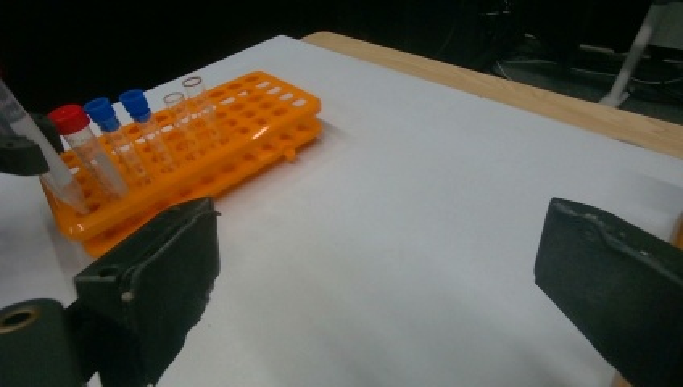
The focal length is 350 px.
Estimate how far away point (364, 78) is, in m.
0.482
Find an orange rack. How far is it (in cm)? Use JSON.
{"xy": [264, 124], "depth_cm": 32.8}
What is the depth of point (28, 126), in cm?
21.0
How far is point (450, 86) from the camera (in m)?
0.483
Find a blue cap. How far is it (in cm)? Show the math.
Position in the image: (99, 108)
Endpoints: (94, 100), (109, 131)
Size in pixels = sqrt((109 - 94)^2 + (131 - 100)^2) = 34 px
Actual size ≈ 2.3 cm
Depth = focal length * actual size / size in pixels = 350 * 2.3 / 34 = 23.7 cm
